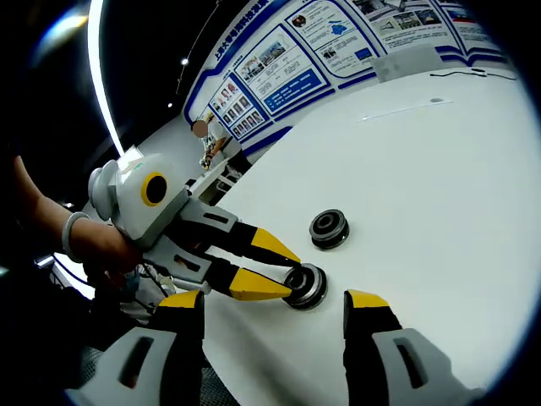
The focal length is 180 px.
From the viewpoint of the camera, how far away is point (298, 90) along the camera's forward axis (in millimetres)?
2001

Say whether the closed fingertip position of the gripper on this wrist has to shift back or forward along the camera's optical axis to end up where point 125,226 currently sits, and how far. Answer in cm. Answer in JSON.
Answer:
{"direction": "back", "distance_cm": 2.3}

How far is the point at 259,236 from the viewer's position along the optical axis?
153mm

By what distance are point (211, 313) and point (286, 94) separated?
2621mm

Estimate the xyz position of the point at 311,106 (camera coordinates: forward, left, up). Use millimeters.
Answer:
(2109, -512, 1405)

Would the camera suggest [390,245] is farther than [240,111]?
No

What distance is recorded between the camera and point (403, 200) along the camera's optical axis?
154 mm

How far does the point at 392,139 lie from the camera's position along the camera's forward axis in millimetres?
244

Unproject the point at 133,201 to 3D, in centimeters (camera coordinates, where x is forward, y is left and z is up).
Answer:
(10.3, 10.3, 0.6)

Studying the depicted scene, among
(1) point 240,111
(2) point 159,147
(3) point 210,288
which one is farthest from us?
(2) point 159,147

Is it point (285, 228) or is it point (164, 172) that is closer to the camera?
point (164, 172)

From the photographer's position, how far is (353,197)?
8.34 inches

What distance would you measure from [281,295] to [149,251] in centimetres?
11.9

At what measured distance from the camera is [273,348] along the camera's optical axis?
0.123 metres

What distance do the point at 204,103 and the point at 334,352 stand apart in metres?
4.036

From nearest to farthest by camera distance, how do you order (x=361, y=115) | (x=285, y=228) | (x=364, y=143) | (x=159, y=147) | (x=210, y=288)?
(x=210, y=288), (x=285, y=228), (x=364, y=143), (x=361, y=115), (x=159, y=147)

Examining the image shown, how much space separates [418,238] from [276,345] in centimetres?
15.5

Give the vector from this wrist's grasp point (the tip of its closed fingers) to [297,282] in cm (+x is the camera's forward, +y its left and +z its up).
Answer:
(2.0, -1.7, -0.2)

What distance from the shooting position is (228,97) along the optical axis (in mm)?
2657

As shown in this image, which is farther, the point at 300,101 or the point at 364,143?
the point at 300,101

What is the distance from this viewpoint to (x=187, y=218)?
0.509ft

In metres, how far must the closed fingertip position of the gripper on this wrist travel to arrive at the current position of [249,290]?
0.022

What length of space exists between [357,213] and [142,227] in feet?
0.697

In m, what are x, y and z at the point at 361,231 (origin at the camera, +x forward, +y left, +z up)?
(0.167, -0.090, -0.022)

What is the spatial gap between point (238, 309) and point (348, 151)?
32.1cm

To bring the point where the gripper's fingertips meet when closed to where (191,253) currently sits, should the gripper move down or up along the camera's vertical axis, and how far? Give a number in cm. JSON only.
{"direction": "up", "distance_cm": 2.4}

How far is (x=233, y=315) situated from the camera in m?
0.183
